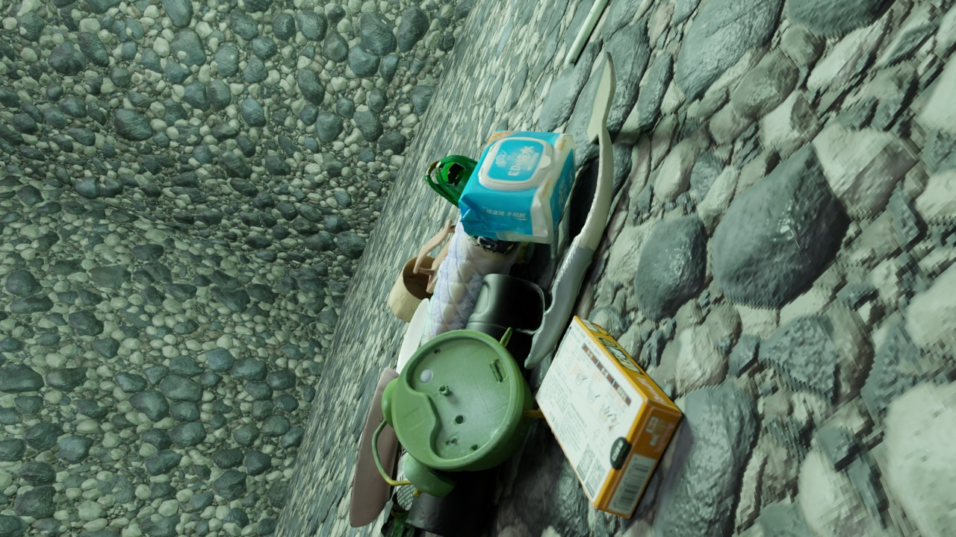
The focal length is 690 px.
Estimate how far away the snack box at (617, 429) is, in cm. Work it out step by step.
Opposite edges: (575, 317), (630, 517)
True size: about 14.1 cm
Size in pixels = sqrt((630 - 575)^2 + (517 - 317)^2) = 207 px
Depth = focal length * true size / size in pixels = 690 * 14.1 / 207 = 47.0 cm
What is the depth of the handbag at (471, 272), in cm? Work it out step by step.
Opposite edges: (466, 232), (423, 343)
True size: about 13.6 cm
Size in pixels = sqrt((466 - 423)^2 + (343 - 232)^2) = 119 px
Depth = focal length * true size / size in pixels = 690 * 13.6 / 119 = 78.9 cm
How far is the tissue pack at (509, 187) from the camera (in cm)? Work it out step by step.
Opposite edges: (462, 189), (571, 188)
True size: about 10.8 cm
Size in pixels = sqrt((571 - 462)^2 + (189 - 188)^2) = 109 px
Depth = focal length * true size / size in pixels = 690 * 10.8 / 109 = 68.4 cm
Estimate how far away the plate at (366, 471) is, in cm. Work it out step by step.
Opposite edges: (390, 367), (366, 525)
True size: about 19.5 cm
Size in pixels = sqrt((390 - 366)^2 + (525 - 367)^2) = 160 px
Depth = focal length * true size / size in pixels = 690 * 19.5 / 160 = 84.1 cm
